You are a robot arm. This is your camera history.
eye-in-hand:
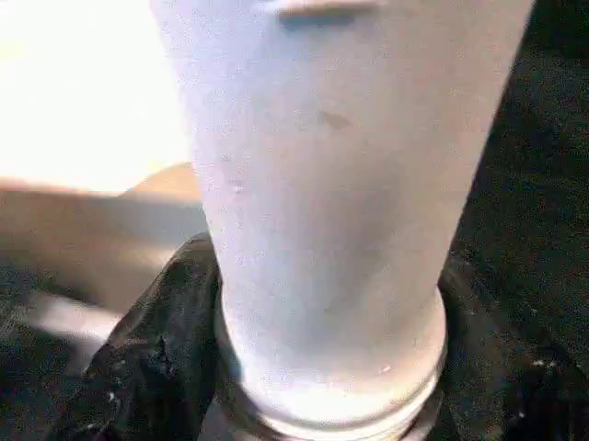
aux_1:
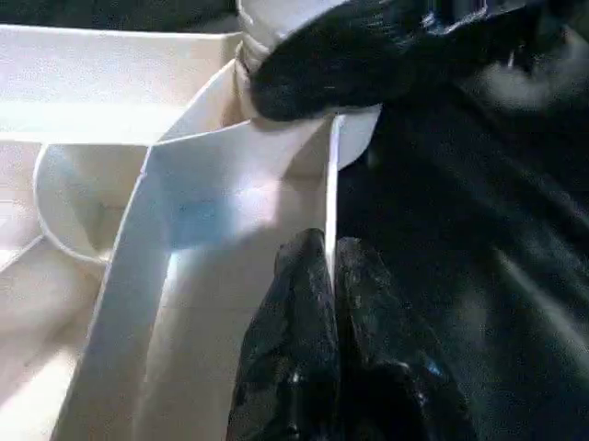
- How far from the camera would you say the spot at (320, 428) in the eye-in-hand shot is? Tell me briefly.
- 72 mm from the camera.
